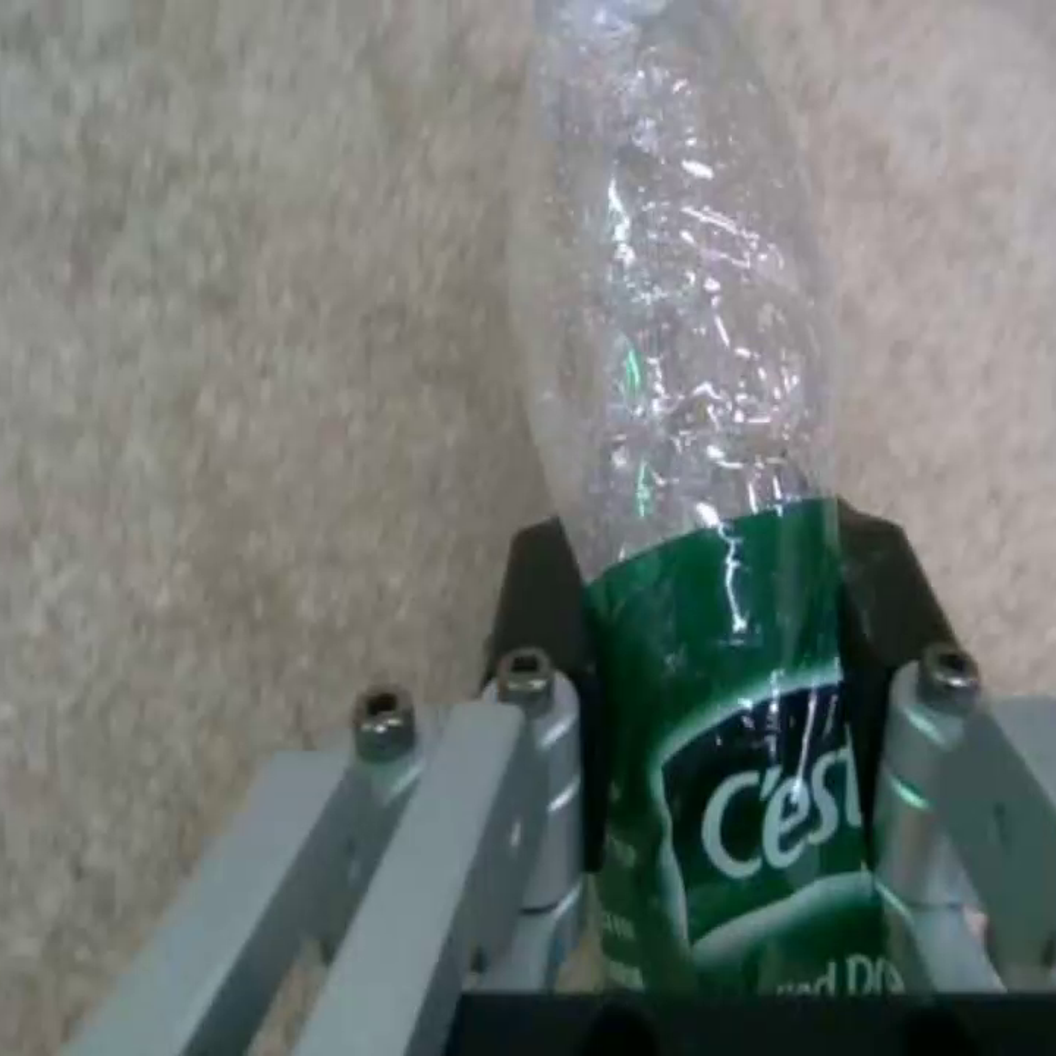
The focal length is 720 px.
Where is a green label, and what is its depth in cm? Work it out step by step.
Pixel: (737, 889)
Edge pixels: (610, 781), (856, 745)
Apparent span = √((856 - 610)² + (781 - 745)²) = 249 px
Physical span ≈ 3.5 cm
Distance = focal length × physical span / apparent span = 720 × 3.5 / 249 = 10.1 cm
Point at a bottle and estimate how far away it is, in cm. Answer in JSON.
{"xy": [668, 280], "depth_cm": 10.8}
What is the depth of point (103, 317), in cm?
12.2
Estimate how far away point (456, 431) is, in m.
0.140
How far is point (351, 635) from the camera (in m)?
0.128
